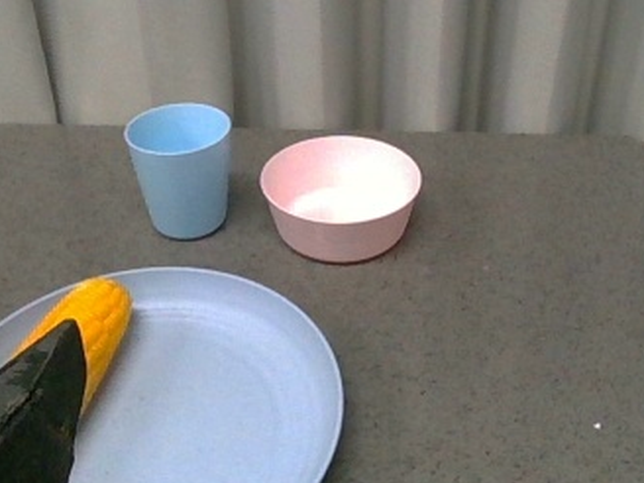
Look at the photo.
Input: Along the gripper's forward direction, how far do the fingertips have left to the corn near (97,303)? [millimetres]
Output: 288 millimetres.
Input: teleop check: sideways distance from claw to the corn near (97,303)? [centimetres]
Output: Close to 14.7 centimetres left.
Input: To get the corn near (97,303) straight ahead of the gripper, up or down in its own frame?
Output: It's down.
